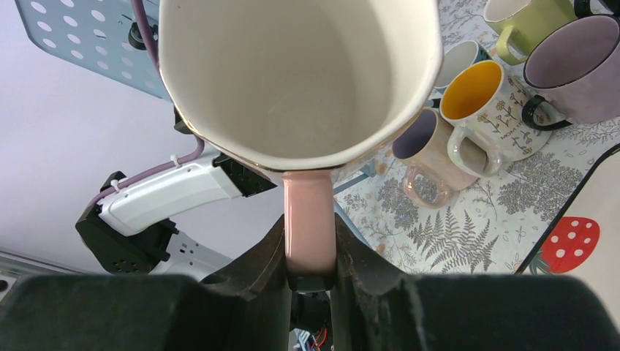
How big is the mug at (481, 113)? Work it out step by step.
Physical size ~ 13.4 cm
Edges: (459, 74), (509, 161)
Size in pixels = sqrt((509 - 459)**2 + (161 - 74)**2) = 100 px
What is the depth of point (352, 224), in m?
0.694
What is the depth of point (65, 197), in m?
0.697
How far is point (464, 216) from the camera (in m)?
0.463
